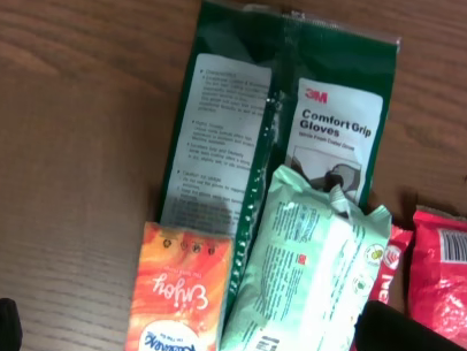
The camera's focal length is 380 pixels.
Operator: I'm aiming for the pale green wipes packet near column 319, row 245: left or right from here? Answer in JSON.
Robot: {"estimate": "right"}
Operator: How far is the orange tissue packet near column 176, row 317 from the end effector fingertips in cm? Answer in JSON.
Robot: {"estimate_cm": 11.2}
